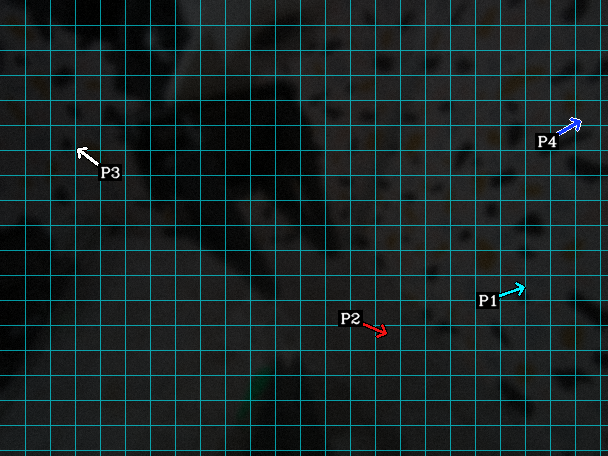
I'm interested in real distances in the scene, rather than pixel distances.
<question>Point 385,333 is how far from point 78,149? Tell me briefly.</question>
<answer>Estimated: 76.6 cm.</answer>
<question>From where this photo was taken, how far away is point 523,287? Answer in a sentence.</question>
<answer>That's 48.9 cm.</answer>
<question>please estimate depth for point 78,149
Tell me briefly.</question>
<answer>53.9 cm or so.</answer>
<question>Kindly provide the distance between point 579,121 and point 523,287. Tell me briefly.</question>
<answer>About 26.8 cm.</answer>
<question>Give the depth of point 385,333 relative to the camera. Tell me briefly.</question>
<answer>Roughly 54.0 cm.</answer>
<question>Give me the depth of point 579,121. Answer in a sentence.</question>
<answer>It's 43.6 cm away.</answer>
